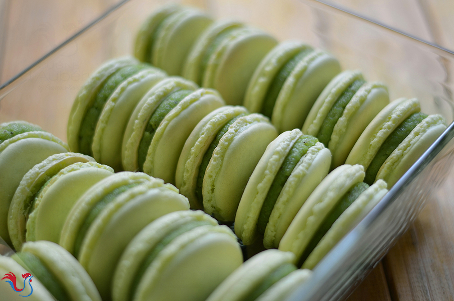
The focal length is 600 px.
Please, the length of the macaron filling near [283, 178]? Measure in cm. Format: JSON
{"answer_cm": 3.7}
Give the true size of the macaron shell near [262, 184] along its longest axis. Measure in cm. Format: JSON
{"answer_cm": 4.3}
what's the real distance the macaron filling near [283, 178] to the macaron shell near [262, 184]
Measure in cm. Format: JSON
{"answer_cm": 0.8}
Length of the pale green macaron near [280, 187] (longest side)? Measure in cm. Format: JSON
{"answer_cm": 4.4}
